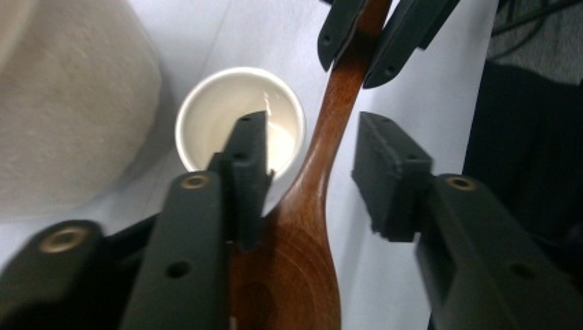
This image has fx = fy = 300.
depth of the surface at column 81, row 77: 0.128 m
straight-line distance the surface at column 554, row 131 to the surface at column 81, row 77: 0.369 m
farther from lens, the surface at column 263, row 257 or the surface at column 180, row 98: the surface at column 180, row 98
